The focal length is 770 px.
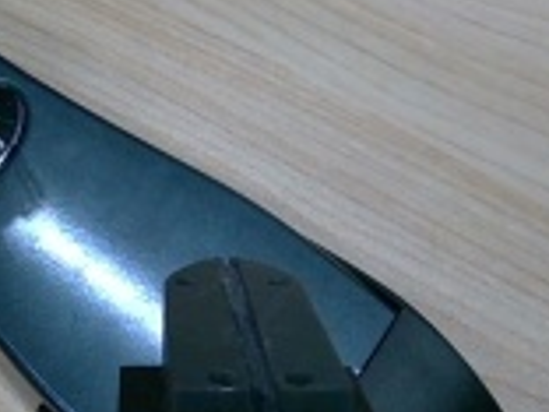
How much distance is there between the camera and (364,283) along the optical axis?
0.107m

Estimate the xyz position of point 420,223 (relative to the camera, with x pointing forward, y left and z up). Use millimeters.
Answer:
(144, -26, -3)

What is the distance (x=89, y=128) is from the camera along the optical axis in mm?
143

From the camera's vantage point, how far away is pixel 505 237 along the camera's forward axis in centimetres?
14.1

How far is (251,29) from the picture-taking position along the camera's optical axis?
0.172 meters

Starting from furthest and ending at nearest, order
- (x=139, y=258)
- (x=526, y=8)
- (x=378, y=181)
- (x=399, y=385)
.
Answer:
(x=526, y=8) → (x=378, y=181) → (x=139, y=258) → (x=399, y=385)

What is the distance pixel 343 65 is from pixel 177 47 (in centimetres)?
3.6

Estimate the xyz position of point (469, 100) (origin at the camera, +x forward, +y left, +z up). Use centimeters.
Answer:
(15.8, -3.7, 2.0)

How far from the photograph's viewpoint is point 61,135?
0.142 metres

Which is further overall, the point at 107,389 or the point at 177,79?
the point at 177,79

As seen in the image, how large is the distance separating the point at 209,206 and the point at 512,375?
0.056m

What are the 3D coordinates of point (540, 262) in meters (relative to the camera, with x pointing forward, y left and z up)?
(0.139, -0.045, -0.010)

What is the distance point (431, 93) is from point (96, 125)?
66 mm

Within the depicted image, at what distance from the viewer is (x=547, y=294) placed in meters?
0.135

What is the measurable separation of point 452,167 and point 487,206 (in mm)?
10

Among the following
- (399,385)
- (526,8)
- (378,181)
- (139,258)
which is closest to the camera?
(399,385)

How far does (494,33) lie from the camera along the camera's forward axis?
16.7 centimetres

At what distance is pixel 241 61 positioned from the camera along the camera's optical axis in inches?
6.59

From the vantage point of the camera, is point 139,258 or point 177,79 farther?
point 177,79

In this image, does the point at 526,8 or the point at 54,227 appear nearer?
the point at 54,227

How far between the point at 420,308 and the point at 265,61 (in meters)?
0.064

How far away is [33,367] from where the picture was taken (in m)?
0.120
